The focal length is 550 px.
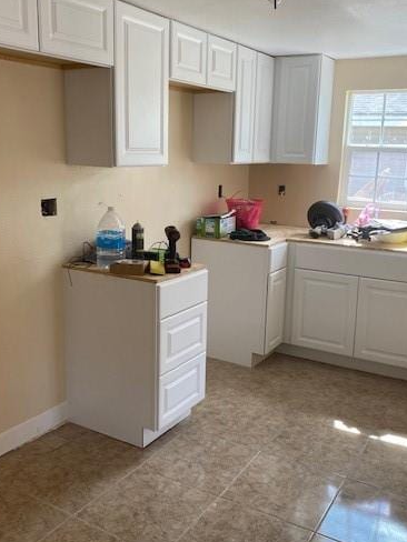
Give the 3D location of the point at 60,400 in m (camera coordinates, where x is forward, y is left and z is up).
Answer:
(3.11, 0.80, -0.73)

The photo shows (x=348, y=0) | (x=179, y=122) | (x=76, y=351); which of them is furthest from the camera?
(x=179, y=122)

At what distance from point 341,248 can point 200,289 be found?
4.33 ft

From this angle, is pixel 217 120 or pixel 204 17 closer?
pixel 204 17

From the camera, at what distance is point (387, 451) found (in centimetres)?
288

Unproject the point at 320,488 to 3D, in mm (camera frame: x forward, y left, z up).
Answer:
(2554, -549, -1016)

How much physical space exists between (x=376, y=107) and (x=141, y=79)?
220cm

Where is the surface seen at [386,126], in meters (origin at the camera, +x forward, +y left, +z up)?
(4.25, -1.42, 1.13)

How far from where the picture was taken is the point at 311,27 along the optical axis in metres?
3.17

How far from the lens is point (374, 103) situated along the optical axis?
4.28 meters

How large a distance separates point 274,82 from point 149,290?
7.66 ft

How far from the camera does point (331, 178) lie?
451 centimetres

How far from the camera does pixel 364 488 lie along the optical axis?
2.56m

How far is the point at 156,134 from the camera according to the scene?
3040 millimetres

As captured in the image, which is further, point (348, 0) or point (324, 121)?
point (324, 121)

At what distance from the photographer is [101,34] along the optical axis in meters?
2.63

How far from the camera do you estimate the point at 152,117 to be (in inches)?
118

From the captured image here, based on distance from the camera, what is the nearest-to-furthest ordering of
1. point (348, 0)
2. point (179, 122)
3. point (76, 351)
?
point (348, 0), point (76, 351), point (179, 122)

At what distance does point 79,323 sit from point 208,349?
4.58 feet

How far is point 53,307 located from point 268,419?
1.39 m

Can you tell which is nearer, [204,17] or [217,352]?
[204,17]

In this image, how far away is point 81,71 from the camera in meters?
2.80

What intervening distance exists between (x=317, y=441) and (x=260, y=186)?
2509 mm
